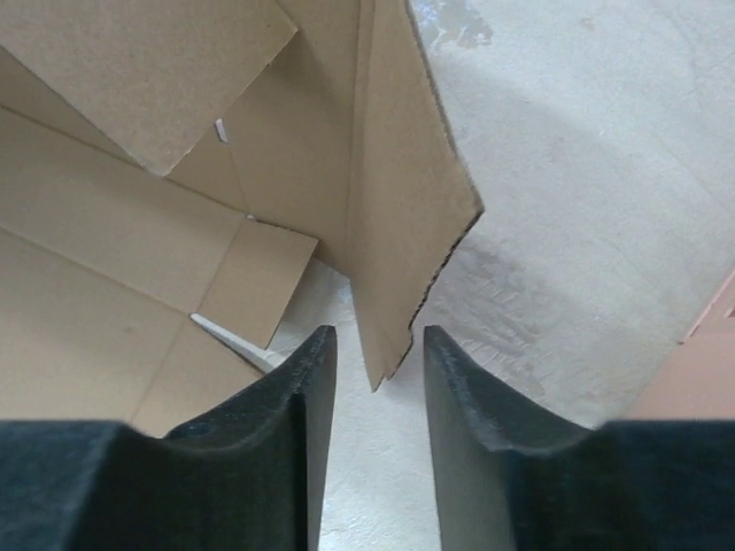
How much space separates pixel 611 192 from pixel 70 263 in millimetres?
286

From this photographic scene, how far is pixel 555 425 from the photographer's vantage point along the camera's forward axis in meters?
0.07

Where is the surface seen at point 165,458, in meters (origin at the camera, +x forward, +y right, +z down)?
(0.039, -0.016, 0.014)

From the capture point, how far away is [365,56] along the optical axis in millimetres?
114

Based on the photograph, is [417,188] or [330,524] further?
[330,524]

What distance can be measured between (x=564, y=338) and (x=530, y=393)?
33 mm

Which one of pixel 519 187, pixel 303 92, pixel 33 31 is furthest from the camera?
pixel 519 187

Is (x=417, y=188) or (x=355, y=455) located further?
(x=355, y=455)

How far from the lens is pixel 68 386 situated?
0.819 ft

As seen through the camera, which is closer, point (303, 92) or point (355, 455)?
point (303, 92)

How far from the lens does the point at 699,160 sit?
0.863 feet

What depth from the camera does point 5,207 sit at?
0.27 meters

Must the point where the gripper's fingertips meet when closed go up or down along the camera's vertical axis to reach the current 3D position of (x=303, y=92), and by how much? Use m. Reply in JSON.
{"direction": "up", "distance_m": 0.070}

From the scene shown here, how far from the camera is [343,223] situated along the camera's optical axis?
212 millimetres

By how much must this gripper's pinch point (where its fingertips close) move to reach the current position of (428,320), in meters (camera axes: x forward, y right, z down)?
(0.104, 0.028, 0.005)

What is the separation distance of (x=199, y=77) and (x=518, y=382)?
0.665 feet

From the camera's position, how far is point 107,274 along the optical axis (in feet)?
0.85

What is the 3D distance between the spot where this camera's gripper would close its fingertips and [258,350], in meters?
0.12

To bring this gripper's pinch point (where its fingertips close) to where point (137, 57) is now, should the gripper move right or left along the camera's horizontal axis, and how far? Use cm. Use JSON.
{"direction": "left", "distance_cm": 4.7}

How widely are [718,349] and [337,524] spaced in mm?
191

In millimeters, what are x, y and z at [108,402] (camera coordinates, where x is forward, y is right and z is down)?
(248, -128, 63)

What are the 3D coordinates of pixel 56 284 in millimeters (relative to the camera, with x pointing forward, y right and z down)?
(260, -160, 4)

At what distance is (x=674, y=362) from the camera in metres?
0.24

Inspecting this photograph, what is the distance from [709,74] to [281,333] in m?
0.28

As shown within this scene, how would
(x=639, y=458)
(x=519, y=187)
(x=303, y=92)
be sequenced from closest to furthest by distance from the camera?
(x=639, y=458) → (x=303, y=92) → (x=519, y=187)

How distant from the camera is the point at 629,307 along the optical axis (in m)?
0.25

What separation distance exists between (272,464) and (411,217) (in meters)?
0.06
